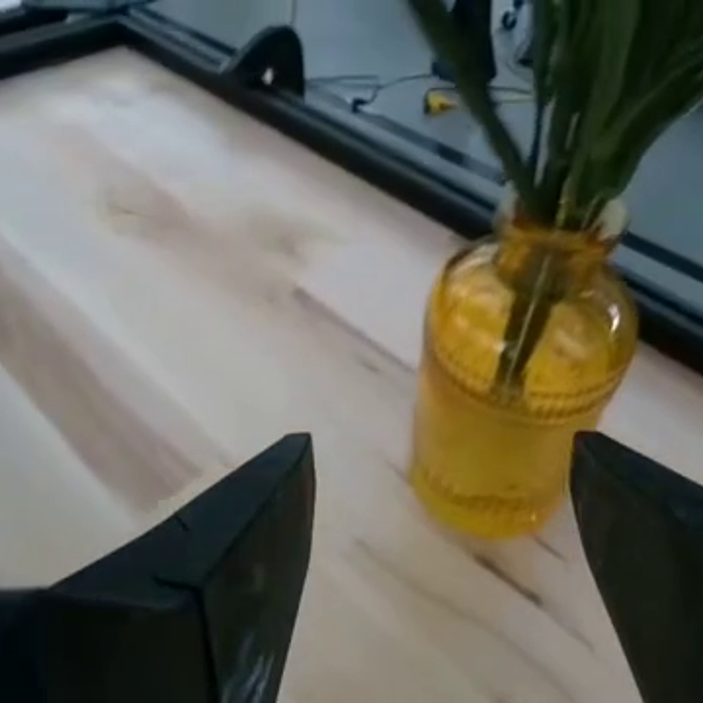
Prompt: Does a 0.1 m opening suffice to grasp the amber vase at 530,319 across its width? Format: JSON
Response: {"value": true}

